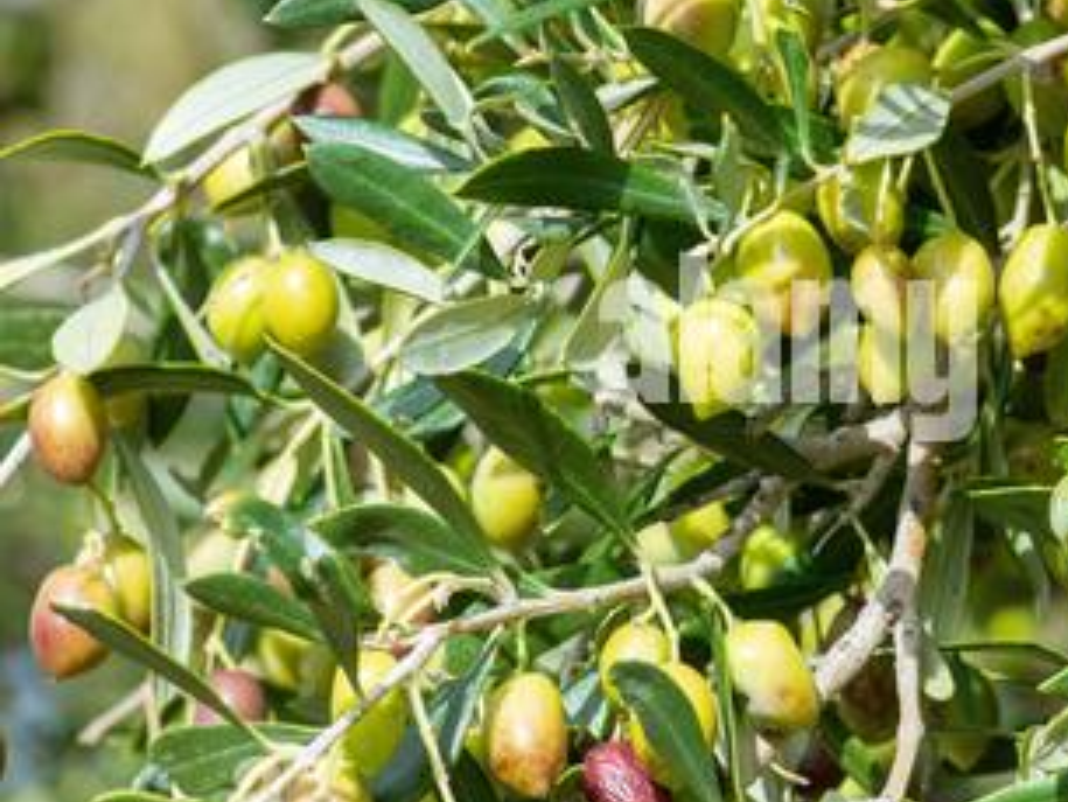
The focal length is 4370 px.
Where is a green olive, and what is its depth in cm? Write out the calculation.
Position in the image: (1041, 288)
Edges: (1027, 355), (1055, 225)
Size in the image = √((1055 − 1027)² + (355 − 225)²) = 133 px
Physical size ≈ 2.3 cm
Depth = focal length × physical size / size in the image = 4370 × 2.3 / 133 = 75.6 cm
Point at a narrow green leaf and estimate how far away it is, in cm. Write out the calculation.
Position in the image: (541, 443)
Edges: (449, 376), (632, 527)
Size in the image = √((632 − 449)² + (527 − 376)²) = 237 px
Physical size ≈ 4.2 cm
Depth = focal length × physical size / size in the image = 4370 × 4.2 / 237 = 77.4 cm
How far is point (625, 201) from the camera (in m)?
0.76
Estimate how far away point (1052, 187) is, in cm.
81.0
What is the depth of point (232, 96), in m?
0.86
